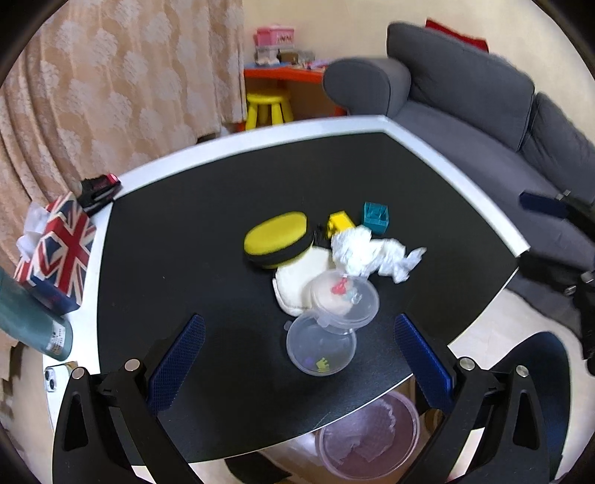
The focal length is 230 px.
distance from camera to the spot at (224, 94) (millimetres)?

1074 mm.

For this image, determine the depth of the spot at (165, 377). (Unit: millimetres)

65 mm.

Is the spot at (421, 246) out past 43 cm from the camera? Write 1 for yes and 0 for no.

0

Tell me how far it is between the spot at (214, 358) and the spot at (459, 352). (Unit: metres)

0.788 m.

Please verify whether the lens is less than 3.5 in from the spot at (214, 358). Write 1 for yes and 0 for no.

0

